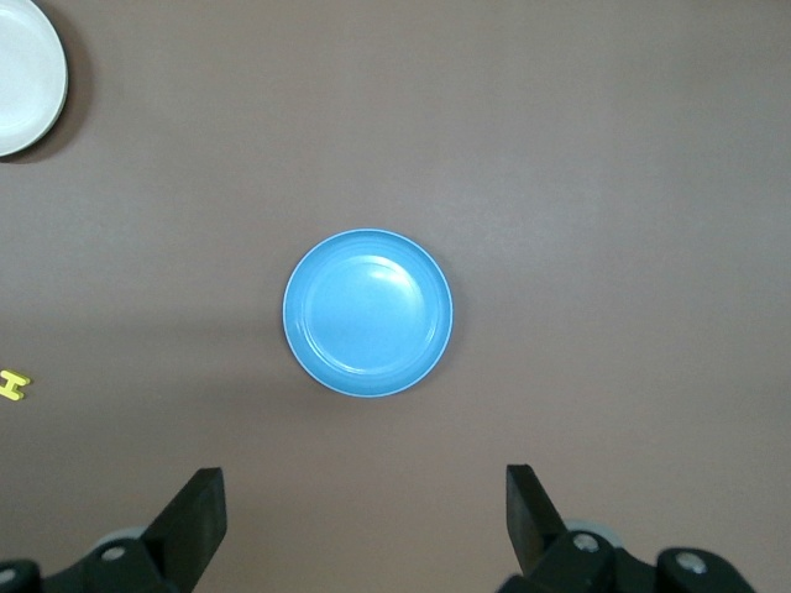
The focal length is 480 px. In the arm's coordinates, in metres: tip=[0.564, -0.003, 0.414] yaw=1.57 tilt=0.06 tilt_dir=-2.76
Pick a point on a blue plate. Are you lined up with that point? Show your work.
Blue plate: pixel (366, 303)
Where the gripper would land: (394, 328)
Offset right in the picture ≈ -0.033 m
Offset up in the picture ≈ 0.031 m
Picture right, in the arm's axes = (cos(yaw), sin(yaw)) = (cos(1.57), sin(1.57)) = (0.001, 1.000)
Picture up, in the arm's axes = (-sin(yaw), cos(yaw)) = (-1.000, 0.001)
Move = offset right × picture right + offset up × picture up = -0.033 × (0.001, 1.000) + 0.031 × (-1.000, 0.001) = (-0.031, -0.033) m
Target = tip + move = (0.564, -0.003) + (-0.031, -0.033) = (0.533, -0.036) m
Distance to move = √((-0.031)² + (-0.033)²) = 0.045 m
Lined up (within 0.02 m)? 0.045 ≥ 0.02, so no
